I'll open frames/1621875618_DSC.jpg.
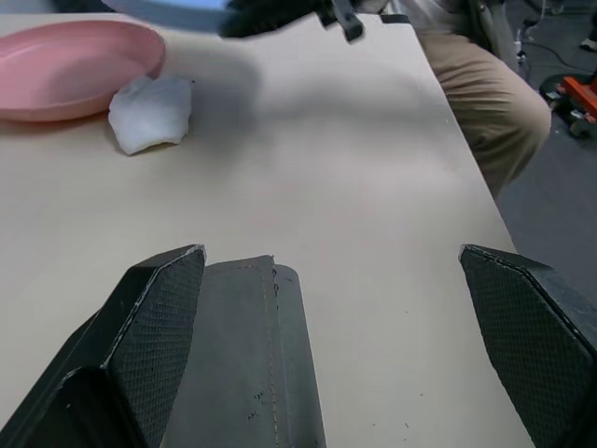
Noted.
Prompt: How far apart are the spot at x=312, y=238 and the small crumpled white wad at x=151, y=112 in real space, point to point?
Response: 18.0 cm

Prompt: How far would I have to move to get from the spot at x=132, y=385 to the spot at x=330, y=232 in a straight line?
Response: 19.2 cm

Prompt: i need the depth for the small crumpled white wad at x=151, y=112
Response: 30.7 cm

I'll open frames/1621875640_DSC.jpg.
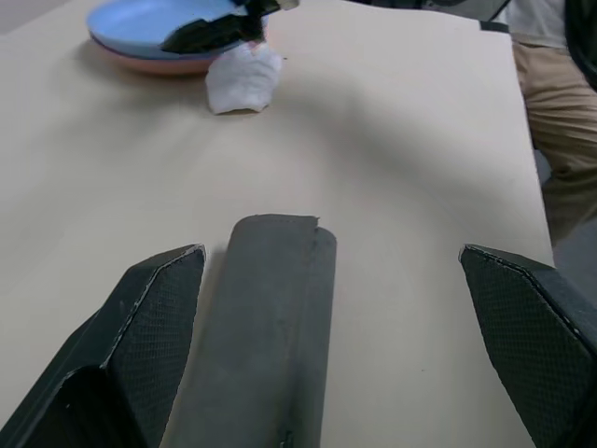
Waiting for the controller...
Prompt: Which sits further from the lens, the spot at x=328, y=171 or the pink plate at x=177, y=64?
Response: The pink plate at x=177, y=64

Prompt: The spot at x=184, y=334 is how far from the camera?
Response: 8.3 cm

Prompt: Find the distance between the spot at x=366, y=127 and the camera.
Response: 33.4 cm

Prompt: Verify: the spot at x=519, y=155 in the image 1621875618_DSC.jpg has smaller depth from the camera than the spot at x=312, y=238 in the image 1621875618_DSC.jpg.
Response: No

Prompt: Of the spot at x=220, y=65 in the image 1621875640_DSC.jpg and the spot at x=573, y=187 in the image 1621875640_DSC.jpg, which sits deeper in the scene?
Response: The spot at x=573, y=187 in the image 1621875640_DSC.jpg

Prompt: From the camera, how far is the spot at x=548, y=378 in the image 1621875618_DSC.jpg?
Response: 6.6 cm

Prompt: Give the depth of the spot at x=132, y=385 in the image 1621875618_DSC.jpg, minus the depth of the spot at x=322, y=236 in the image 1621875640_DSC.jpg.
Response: -14.8 cm

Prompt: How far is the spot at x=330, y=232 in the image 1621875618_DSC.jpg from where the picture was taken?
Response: 24.5 cm

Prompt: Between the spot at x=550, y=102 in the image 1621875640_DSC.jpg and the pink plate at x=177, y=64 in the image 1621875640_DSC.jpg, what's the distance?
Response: 82.7 cm

